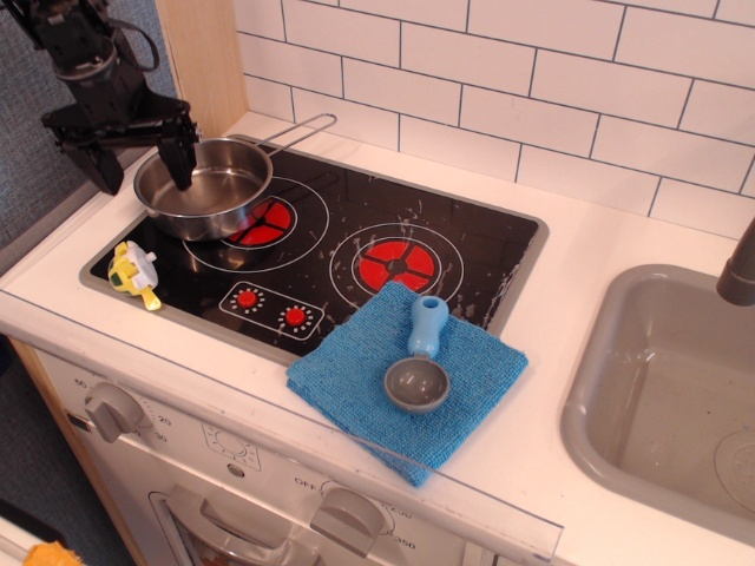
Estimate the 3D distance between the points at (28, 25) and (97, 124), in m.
0.07
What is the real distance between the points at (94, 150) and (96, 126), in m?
0.03
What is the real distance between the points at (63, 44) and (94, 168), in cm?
10.1
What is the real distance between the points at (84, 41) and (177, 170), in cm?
10.6
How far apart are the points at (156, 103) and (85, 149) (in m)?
0.06
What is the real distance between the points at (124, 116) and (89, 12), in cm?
6.7
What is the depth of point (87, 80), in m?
0.43
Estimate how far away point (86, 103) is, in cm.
45.7
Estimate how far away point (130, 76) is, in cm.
47.3
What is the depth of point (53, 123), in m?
0.48
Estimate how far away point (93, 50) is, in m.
0.43
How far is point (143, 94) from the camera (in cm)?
48.4
